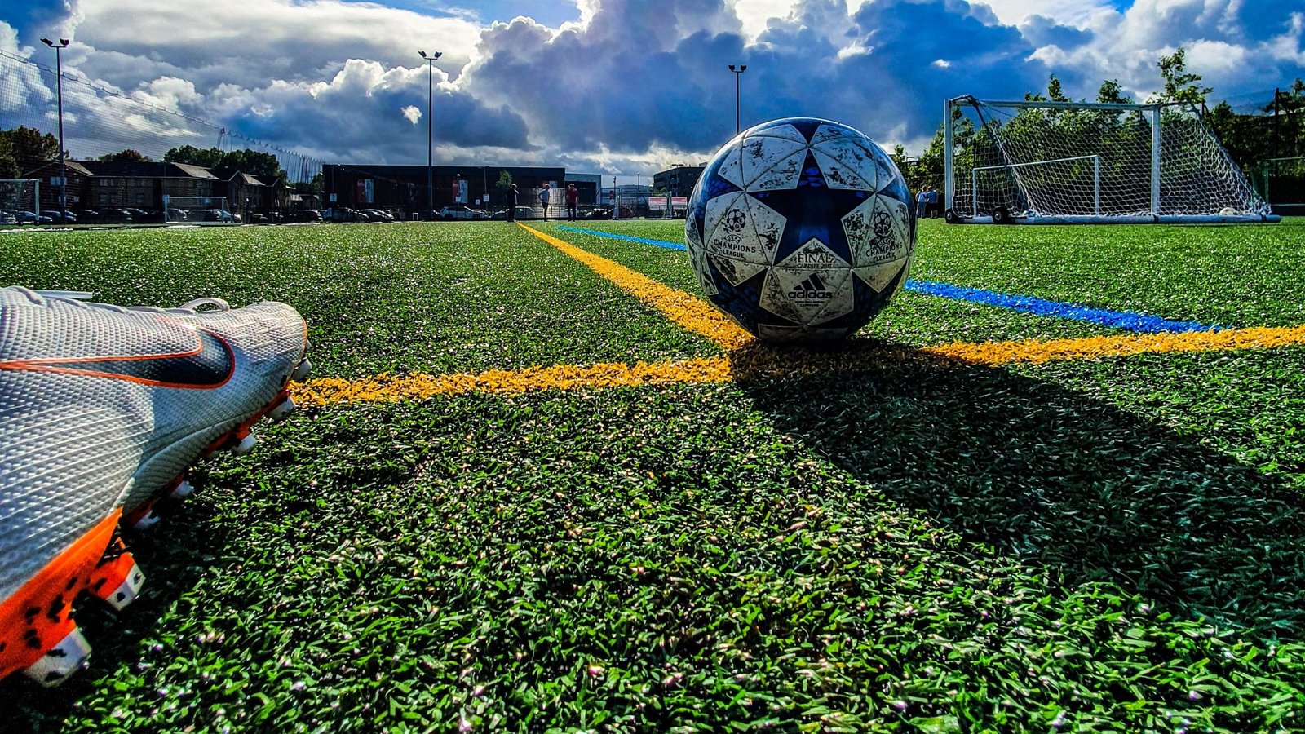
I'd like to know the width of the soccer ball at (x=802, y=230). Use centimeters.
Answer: 20.9
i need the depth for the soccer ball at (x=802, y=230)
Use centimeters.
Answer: 78.1
